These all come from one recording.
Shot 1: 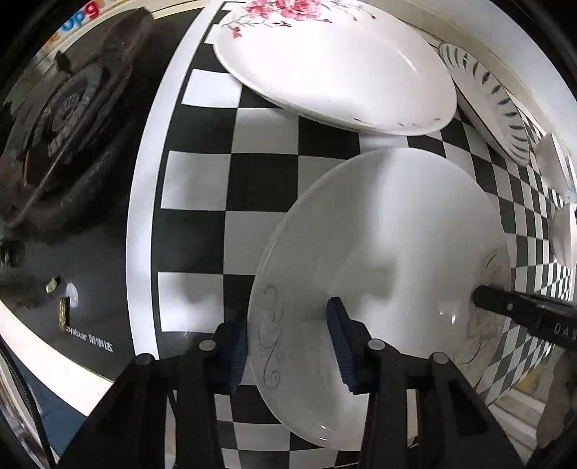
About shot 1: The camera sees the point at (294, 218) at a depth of 9.4 cm.
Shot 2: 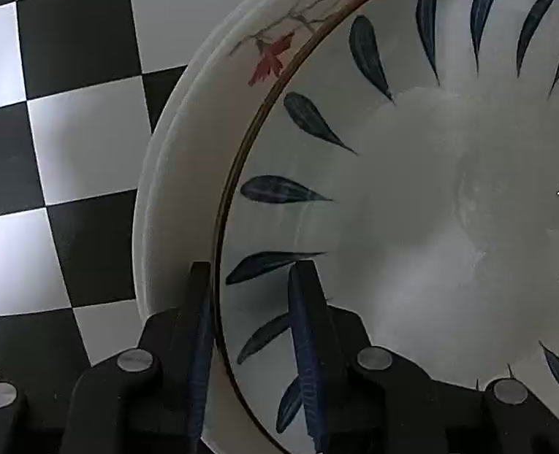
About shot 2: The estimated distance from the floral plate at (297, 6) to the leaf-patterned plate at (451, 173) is 7.4 cm.
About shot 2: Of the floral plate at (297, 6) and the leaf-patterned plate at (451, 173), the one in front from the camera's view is the floral plate.
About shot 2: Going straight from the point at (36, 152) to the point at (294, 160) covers 8.6 cm.
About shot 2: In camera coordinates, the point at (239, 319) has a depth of 11.4 cm.
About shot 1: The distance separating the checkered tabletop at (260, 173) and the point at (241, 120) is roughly 3.6 cm.
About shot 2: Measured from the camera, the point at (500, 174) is 14.0 cm away.
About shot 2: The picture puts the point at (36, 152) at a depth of 13.0 cm.
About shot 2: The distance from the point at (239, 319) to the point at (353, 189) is 4.9 cm.
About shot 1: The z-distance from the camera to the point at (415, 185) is 10.6 cm.
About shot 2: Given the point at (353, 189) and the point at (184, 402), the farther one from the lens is the point at (353, 189).
